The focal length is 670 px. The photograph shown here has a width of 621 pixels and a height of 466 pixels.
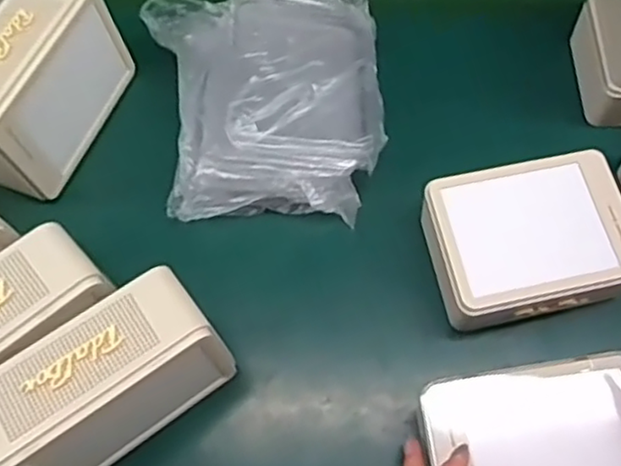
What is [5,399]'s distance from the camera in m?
0.384

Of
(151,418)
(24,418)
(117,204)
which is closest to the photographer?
(24,418)

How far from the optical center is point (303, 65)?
50.8 cm

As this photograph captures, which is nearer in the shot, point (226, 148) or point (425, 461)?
point (425, 461)

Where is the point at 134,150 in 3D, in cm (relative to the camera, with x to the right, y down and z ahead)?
(-14.1, -6.8, 55.9)

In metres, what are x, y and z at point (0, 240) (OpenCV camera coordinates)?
(-0.185, 0.004, 0.430)

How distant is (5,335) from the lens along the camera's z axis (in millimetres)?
399

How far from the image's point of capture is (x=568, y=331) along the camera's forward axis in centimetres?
47.6

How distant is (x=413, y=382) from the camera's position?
0.479 metres

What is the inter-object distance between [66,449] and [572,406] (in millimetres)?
318

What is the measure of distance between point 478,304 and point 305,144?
0.165m

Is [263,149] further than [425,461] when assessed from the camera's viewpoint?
Yes

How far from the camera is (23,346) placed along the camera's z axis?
403 mm

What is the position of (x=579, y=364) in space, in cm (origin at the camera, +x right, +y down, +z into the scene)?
(17.5, 8.6, 42.3)

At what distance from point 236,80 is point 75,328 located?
0.759 feet

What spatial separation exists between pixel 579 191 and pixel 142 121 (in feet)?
1.158

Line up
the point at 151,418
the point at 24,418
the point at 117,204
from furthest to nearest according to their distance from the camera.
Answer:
the point at 117,204, the point at 151,418, the point at 24,418

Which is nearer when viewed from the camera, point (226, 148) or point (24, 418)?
point (24, 418)

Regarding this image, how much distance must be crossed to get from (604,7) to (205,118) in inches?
12.87

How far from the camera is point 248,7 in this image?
1.768 feet

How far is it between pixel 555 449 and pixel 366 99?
0.281m

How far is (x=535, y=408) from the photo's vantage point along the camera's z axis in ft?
1.374

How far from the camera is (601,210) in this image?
1.517 ft
